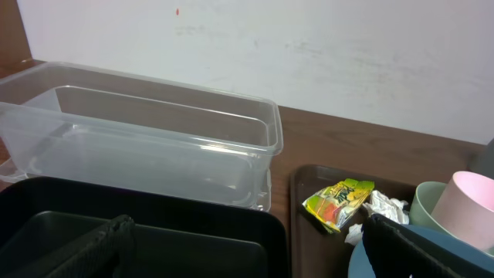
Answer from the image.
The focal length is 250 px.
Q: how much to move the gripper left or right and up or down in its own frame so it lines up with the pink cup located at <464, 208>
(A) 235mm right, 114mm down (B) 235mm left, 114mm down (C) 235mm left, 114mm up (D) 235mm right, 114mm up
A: (A) 235mm right, 114mm down
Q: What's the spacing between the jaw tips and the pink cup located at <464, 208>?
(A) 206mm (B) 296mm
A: (B) 296mm
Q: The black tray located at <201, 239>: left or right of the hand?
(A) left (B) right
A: (A) left
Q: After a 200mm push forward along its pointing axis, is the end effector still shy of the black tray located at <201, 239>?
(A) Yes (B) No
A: (B) No
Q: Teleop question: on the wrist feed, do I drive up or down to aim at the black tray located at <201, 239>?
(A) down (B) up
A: (A) down
